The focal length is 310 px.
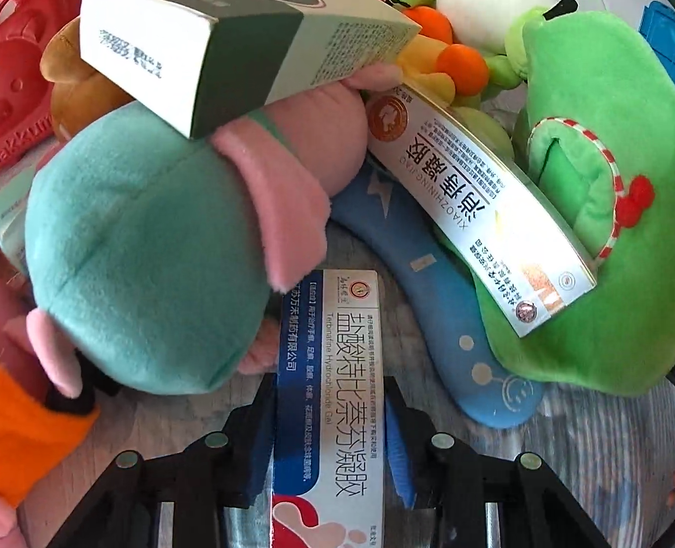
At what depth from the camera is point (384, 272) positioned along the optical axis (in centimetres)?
14.6

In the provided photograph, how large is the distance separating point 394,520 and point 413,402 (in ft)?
0.166

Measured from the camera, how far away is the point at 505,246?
0.320 feet

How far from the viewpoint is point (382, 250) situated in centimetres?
14.0

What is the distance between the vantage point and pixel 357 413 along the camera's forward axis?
0.310 ft

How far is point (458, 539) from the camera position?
0.125 feet

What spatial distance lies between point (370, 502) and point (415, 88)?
0.506 feet

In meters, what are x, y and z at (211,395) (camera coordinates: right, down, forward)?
(-0.052, 0.050, 0.111)

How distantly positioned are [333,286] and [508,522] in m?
0.102

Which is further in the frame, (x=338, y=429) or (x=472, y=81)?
(x=472, y=81)

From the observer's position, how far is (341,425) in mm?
92

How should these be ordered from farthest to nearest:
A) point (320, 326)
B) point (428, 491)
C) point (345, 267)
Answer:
point (345, 267) > point (320, 326) > point (428, 491)

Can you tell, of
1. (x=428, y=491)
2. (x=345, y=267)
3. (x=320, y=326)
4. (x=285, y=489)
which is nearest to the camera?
(x=428, y=491)

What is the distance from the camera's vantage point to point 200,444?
66 mm

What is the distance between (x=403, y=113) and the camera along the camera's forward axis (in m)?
0.113

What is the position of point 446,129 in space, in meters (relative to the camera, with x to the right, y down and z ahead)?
(0.041, -0.056, 0.101)

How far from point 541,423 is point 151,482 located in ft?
0.523

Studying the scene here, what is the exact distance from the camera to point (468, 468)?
0.059 m

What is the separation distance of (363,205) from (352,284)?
4.4 cm

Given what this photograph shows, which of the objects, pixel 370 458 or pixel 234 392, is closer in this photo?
pixel 370 458

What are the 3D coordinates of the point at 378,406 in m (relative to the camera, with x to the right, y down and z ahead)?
(0.014, 0.045, 0.097)

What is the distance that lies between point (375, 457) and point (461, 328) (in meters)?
0.061

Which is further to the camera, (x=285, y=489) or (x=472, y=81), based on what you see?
(x=472, y=81)
